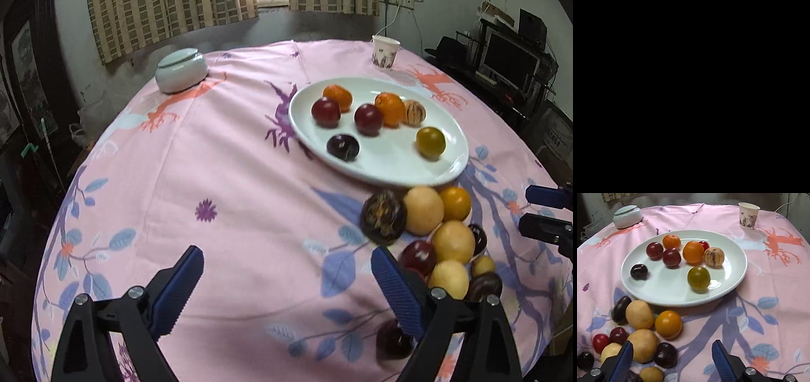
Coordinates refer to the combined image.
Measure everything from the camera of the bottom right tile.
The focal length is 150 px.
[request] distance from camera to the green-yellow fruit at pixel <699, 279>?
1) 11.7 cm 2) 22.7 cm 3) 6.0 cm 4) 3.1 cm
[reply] 2)
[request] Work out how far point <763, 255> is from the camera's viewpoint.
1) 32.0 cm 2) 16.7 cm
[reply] 1)
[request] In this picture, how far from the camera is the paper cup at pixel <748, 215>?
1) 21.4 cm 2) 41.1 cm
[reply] 2)
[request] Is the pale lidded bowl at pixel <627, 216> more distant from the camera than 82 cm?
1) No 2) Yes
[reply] 1)
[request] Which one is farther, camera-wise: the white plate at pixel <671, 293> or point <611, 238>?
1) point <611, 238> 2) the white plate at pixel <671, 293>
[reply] 1)
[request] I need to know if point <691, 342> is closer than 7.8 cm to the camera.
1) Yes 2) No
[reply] 2)
